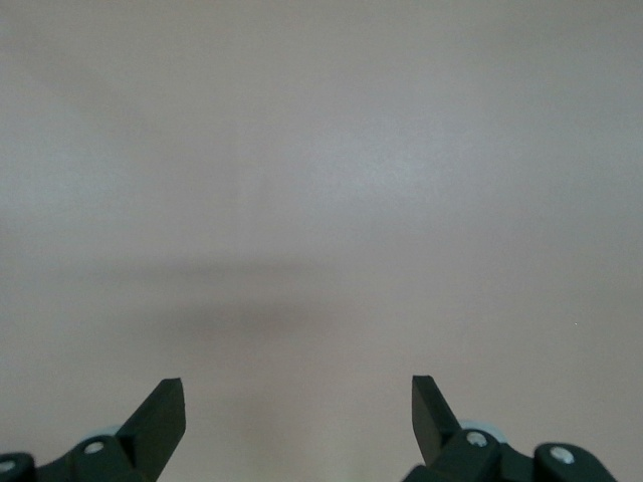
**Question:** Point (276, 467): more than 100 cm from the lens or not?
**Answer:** No

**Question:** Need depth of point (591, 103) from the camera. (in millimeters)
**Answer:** 611 mm

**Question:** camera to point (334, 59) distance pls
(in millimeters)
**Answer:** 610 mm

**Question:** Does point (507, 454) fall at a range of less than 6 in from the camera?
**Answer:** Yes

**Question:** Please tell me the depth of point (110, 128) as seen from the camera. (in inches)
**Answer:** 24.6 in

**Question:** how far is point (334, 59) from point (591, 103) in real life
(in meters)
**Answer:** 0.414 m

